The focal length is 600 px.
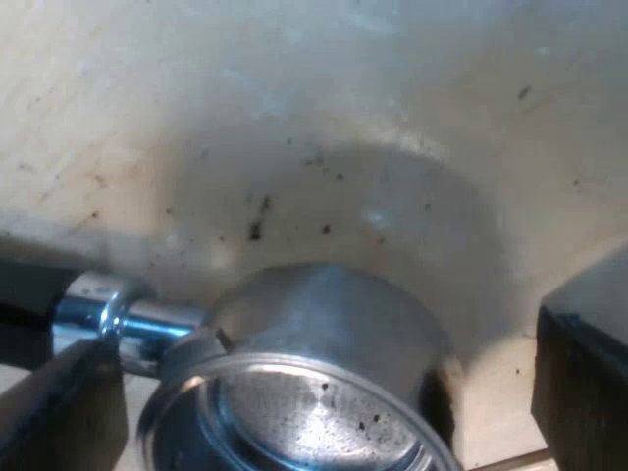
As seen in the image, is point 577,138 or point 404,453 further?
point 404,453

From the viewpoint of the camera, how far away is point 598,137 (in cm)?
9.8

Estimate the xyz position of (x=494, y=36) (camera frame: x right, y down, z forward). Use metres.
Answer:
(0.027, -0.033, 0.095)

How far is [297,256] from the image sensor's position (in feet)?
0.425

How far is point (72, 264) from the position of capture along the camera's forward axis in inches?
5.98

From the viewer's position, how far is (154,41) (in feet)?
0.370

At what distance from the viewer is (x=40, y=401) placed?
3.20 inches

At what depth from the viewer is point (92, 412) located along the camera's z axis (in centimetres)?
9.2

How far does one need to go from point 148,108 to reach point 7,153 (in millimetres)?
42

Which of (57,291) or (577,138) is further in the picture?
(57,291)

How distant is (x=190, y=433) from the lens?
117 millimetres

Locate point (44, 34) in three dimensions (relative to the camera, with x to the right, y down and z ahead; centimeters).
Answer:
(-5.5, -4.2, 11.9)

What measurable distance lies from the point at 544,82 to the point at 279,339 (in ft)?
0.193

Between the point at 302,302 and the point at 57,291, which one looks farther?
the point at 57,291

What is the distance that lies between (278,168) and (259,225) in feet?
0.049

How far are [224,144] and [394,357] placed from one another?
0.178ft

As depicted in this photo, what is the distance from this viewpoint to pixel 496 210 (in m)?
0.110
